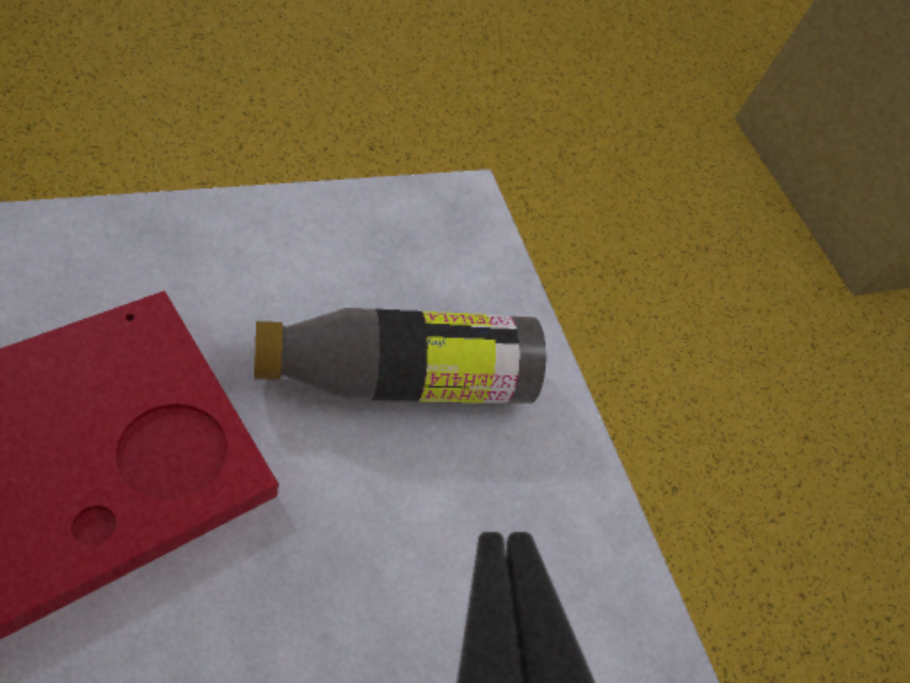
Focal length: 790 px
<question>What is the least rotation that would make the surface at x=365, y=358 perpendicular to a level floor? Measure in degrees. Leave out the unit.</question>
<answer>53</answer>
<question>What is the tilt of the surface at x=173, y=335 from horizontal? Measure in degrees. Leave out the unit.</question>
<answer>0</answer>
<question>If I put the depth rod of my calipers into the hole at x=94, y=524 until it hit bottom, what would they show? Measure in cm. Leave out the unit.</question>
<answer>0.5</answer>
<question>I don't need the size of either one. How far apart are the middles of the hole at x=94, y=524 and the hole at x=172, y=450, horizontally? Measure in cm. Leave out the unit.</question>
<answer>4.7</answer>
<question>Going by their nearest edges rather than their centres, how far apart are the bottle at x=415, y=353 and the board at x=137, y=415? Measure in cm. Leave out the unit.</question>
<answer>1.5</answer>
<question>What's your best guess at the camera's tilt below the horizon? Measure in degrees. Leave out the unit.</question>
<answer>54</answer>
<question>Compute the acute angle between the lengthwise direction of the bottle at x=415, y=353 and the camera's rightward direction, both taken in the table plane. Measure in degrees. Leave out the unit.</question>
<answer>6</answer>
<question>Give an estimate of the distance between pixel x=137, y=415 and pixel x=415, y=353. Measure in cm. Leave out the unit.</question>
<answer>13.7</answer>
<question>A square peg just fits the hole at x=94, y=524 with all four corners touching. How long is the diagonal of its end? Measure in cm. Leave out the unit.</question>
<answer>1.8</answer>
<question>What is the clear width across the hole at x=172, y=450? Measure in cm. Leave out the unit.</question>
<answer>5.0</answer>
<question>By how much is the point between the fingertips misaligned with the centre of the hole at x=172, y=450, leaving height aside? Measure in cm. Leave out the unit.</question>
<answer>15.0</answer>
